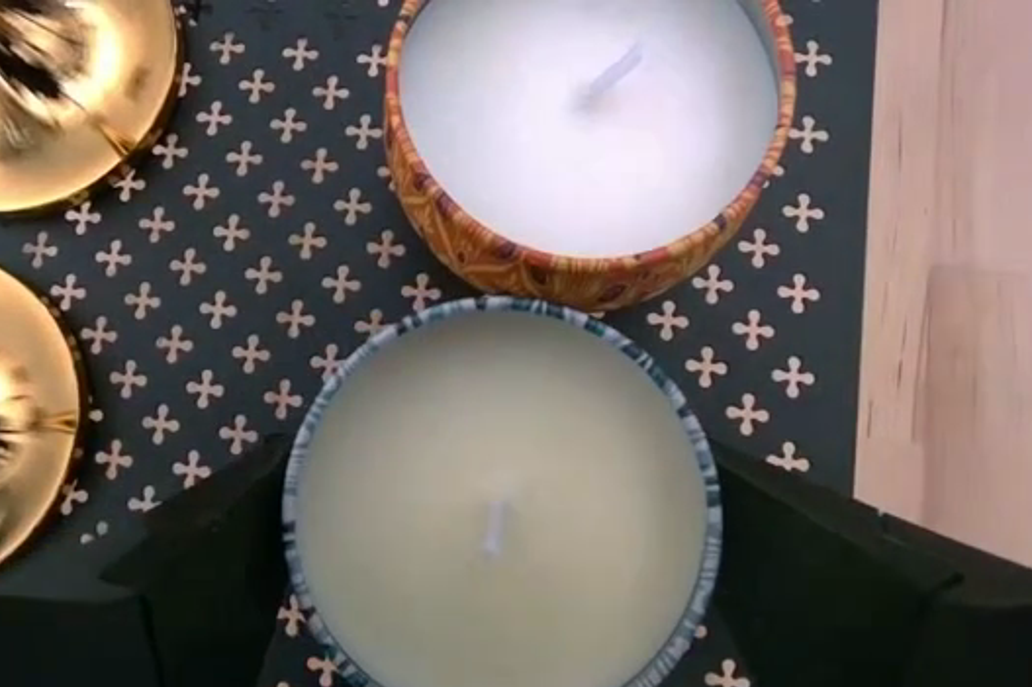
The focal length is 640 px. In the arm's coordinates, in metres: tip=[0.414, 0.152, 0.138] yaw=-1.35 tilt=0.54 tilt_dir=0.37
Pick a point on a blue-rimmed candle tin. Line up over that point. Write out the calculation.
Blue-rimmed candle tin: pixel (496, 513)
Going straight down, the gripper lands at: (496, 469)
Error right in the picture ≈ 0.000 m
Error up in the picture ≈ -0.006 m
Picture right, in the arm's axes = (cos(yaw), sin(yaw)) = (cos(-1.35), sin(-1.35)) = (0.219, -0.976)
Picture up, in the arm's axes = (-sin(yaw), cos(yaw)) = (0.976, 0.219)
Move = error right × picture right + error up × picture up = 0.000 × (0.219, -0.976) + (-0.006) × (0.976, 0.219) = (-0.006, -0.001) m
Target = tip + move = (0.414, 0.152) + (-0.006, -0.001) = (0.408, 0.151) m
Distance to move = √((-0.006)² + (-0.001)²) = 0.006 m
Already lined up (within 0.02 m)? 0.006 < 0.02, so yes
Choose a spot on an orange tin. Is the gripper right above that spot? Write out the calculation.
Orange tin: pixel (590, 145)
Going straight down, the gripper lands at: (496, 469)
Error right in the picture ≈ 0.015 m
Error up in the picture ≈ 0.047 m
Picture right, in the arm's axes = (cos(yaw), sin(yaw)) = (cos(-1.35), sin(-1.35)) = (0.219, -0.976)
Picture up, in the arm's axes = (-sin(yaw), cos(yaw)) = (0.976, 0.219)
Move = error right × picture right + error up × picture up = 0.015 × (0.219, -0.976) + 0.047 × (0.976, 0.219) = (0.049, -0.004) m
Target = tip + move = (0.414, 0.152) + (0.049, -0.004) = (0.463, 0.148) m
Distance to move = √(0.049² + (-0.004)²) = 0.049 m
Lined up (within 0.02 m)? 0.049 ≥ 0.02, so no
